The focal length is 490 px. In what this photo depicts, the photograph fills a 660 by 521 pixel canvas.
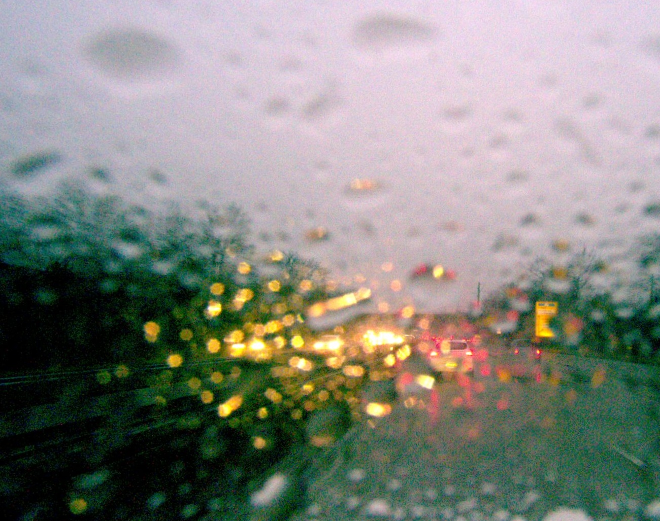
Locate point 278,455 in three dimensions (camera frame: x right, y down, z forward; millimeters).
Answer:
(-622, 2419, 6224)

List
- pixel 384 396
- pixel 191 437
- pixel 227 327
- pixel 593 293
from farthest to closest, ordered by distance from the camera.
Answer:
pixel 593 293, pixel 227 327, pixel 384 396, pixel 191 437

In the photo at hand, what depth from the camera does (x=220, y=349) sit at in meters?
47.1

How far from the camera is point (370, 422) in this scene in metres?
8.64

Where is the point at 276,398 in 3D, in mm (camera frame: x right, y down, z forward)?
(-798, 2178, 7998)

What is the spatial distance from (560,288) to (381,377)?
45223 mm

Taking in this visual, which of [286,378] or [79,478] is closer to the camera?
[79,478]

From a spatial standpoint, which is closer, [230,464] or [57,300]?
[230,464]

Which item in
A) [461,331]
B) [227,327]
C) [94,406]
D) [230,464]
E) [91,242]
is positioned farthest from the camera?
[227,327]

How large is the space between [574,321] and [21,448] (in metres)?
58.9

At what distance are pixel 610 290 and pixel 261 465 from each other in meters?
57.2

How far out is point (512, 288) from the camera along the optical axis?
57.1m

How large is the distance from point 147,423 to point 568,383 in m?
57.7

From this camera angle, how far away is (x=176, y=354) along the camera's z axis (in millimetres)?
39945

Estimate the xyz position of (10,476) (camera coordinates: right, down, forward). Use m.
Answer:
(-1.96, 1.37, 3.51)

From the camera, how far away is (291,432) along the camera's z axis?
7.69m

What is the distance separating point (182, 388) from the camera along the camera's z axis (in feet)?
19.7

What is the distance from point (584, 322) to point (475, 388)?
1744 inches

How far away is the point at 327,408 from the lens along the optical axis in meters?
10.2

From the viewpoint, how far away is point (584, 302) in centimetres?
5362

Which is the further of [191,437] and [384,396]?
[384,396]

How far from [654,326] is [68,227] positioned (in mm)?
40451

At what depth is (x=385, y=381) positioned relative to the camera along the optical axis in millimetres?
16426
